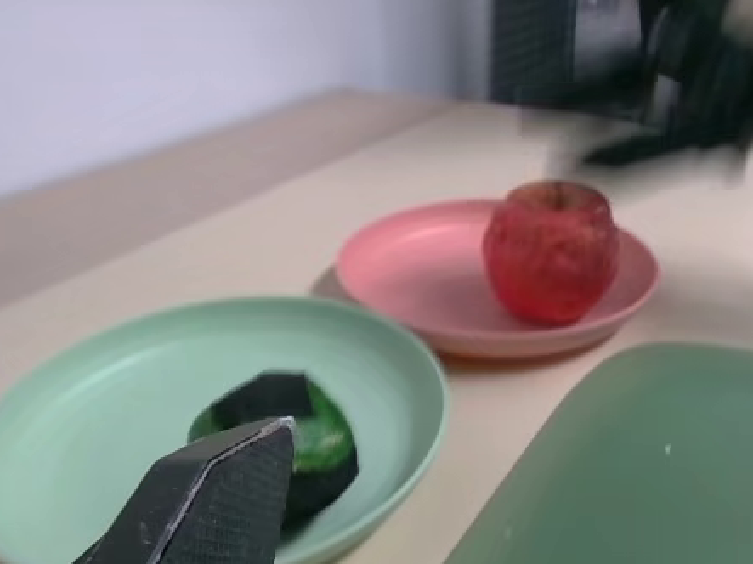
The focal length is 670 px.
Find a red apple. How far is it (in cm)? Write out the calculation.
Position in the image: (551, 250)
Edges: (481, 253), (617, 253)
Apparent size = 617 - 481 = 136 px
Physical size ≈ 7.3 cm
Distance = focal length * physical size / apparent size = 670 * 7.3 / 136 = 36.0 cm
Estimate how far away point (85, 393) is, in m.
0.312
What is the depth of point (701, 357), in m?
0.351
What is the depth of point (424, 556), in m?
0.242
